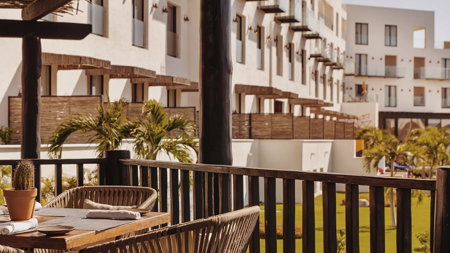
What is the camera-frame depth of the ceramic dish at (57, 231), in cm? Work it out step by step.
Edges: (37, 230), (74, 227)
Real span parallel to the image plane ≈ 15.3 cm
Apparent span = sqrt((74 - 37)^2 + (230 - 227)^2) = 37 px
Focal length ≈ 690 px
Depth = focal length * real span / apparent span = 690 * 15.3 / 37 = 285.3 cm
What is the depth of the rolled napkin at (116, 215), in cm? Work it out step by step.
Edges: (85, 214), (140, 215)
Real span parallel to the image plane ≈ 26.7 cm
Apparent span = sqrt((140 - 85)^2 + (215 - 214)^2) = 55 px
Depth = focal length * real span / apparent span = 690 * 26.7 / 55 = 335.0 cm
